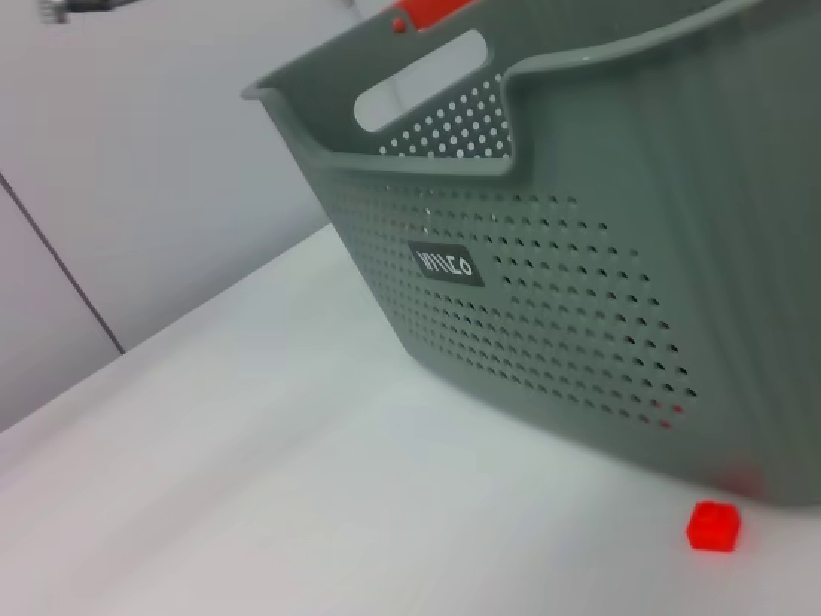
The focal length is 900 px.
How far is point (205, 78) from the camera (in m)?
0.857
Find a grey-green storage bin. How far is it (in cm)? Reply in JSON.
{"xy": [686, 267], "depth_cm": 29.8}
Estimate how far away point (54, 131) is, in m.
0.807
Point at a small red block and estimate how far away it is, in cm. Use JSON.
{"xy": [716, 523], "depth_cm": 34.7}
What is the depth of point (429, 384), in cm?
54.0
